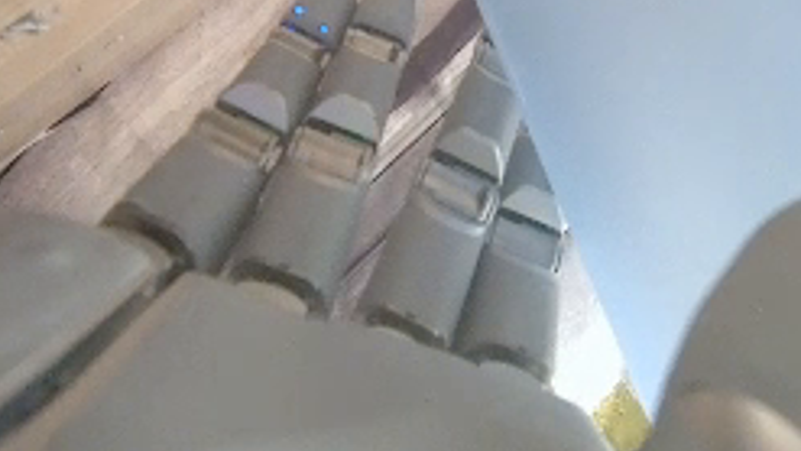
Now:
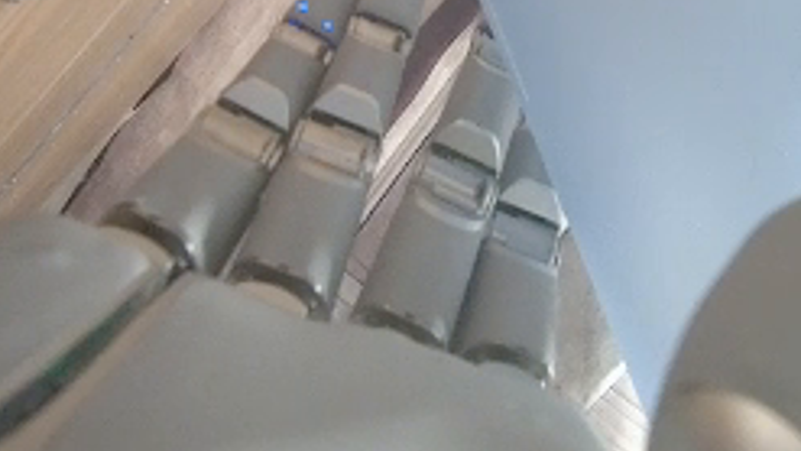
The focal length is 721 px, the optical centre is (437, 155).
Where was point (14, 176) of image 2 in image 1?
out of view
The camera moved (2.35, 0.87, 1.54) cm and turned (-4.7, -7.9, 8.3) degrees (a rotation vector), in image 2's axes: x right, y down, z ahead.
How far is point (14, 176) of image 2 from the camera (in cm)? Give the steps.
In image 1: out of view, so can't triangulate
Depth by eye ≈ 44.4 cm
